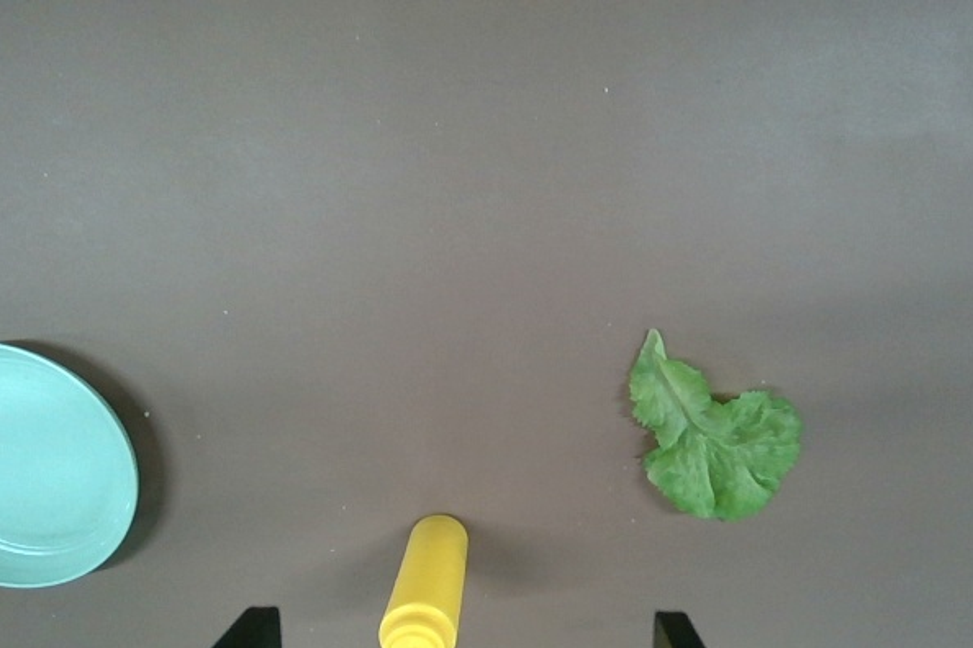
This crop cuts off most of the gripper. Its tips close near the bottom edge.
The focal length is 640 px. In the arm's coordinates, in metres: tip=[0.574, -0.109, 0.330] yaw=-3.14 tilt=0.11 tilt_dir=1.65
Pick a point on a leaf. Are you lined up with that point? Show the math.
Leaf: at (716, 445)
Spot straight below the gripper: (492, 375)
Offset right in the picture ~ 0.172 m
Offset up in the picture ~ -0.056 m
Picture right, in the arm's axes = (cos(yaw), sin(yaw)) = (cos(-3.14), sin(-3.14)) = (-1.000, -0.002)
Picture up, in the arm's axes = (-sin(yaw), cos(yaw)) = (0.002, -1.000)
Move = offset right * picture right + offset up * picture up = 0.172 * (-1.000, -0.002) + (-0.056) * (0.002, -1.000) = (-0.172, 0.056) m
Target = tip + move = (0.574, -0.109) + (-0.172, 0.056) = (0.402, -0.053) m
Length of the move = sqrt((-0.172)**2 + 0.056**2) = 0.181 m
Lined up (within 0.02 m)? 0.181 >= 0.02, so no
